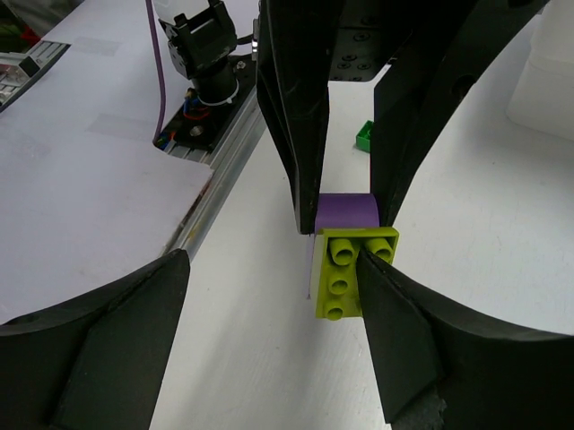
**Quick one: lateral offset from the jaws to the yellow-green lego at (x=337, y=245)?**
2.7 centimeters right.

